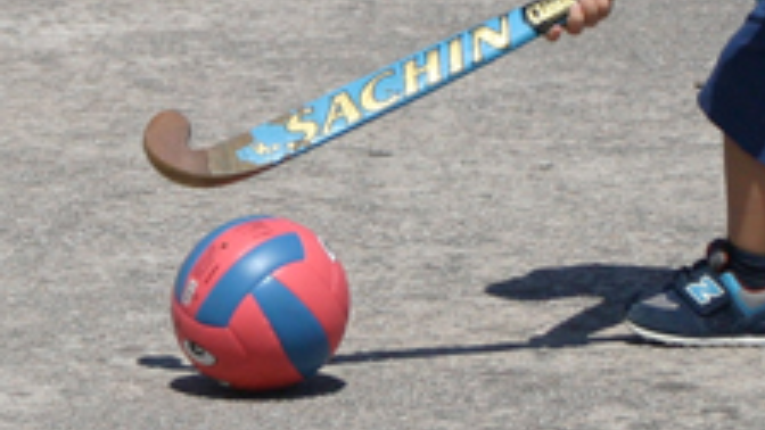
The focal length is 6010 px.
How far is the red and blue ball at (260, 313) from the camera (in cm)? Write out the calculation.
Endpoints: (170, 303), (350, 302)
Real span ≈ 23.3 cm
Span in pixels = √((350 - 170)² + (303 - 302)²) = 180 px
Depth = focal length × real span / span in pixels = 6010 × 23.3 / 180 = 778.0 cm
